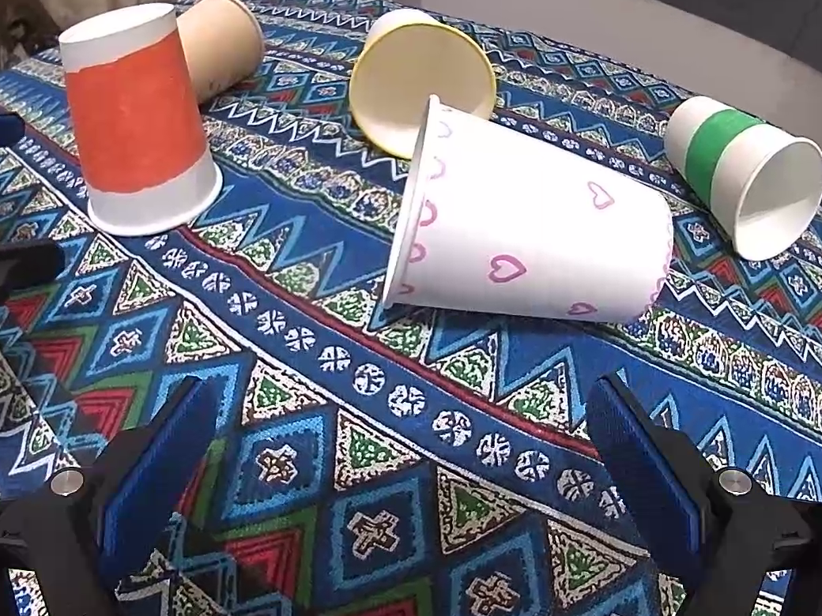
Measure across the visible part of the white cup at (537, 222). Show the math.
True size ~ 5.7 cm
Opposite edges: (517, 315), (554, 146)
Size in the image = sqrt((554 - 517)**2 + (315 - 146)**2) = 173 px
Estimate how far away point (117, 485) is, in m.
0.068
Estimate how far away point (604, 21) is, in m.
0.940
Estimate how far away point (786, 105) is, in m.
0.791
